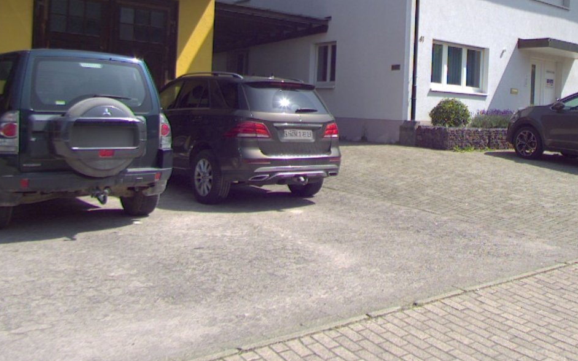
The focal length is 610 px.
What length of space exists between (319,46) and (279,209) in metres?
9.92

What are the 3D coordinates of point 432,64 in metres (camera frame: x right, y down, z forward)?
(3.54, -2.75, 14.57)

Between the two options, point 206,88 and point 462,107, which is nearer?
point 206,88

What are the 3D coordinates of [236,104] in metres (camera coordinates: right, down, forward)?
(-0.68, -0.97, 8.13)

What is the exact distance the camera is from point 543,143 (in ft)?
40.6

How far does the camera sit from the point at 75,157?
6.23 m

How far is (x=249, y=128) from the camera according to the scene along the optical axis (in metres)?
7.96

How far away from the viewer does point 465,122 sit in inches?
561

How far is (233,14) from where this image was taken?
51.4 feet

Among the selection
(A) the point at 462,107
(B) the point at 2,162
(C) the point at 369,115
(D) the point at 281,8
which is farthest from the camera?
(D) the point at 281,8

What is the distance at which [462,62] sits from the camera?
15.5m

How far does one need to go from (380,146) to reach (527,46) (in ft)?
21.0

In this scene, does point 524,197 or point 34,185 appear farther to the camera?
point 524,197

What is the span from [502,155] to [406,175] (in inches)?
132

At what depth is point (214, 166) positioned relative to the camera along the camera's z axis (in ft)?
27.5

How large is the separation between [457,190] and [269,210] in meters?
3.05

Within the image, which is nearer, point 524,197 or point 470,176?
point 524,197

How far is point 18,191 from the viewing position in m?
6.35

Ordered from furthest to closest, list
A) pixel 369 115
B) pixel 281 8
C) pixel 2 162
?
1. pixel 281 8
2. pixel 369 115
3. pixel 2 162

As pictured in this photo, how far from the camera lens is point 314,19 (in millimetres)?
16162

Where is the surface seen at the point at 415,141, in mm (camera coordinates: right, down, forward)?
(2956, -860, 13922)

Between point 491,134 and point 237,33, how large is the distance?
8.90 metres

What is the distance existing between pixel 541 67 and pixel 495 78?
2671mm
